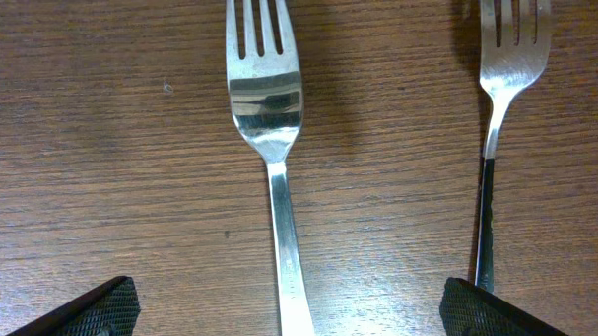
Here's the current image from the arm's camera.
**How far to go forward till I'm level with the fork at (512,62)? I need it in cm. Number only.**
5.4

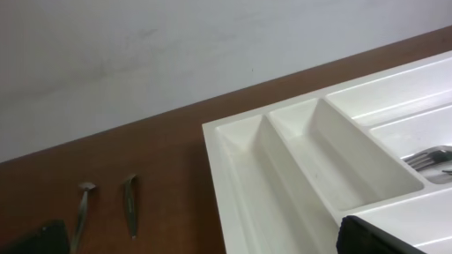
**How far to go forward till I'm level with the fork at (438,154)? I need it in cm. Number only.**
20.0

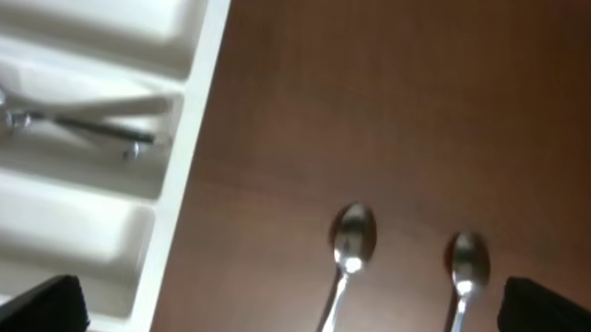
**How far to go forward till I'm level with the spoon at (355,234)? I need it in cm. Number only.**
27.6

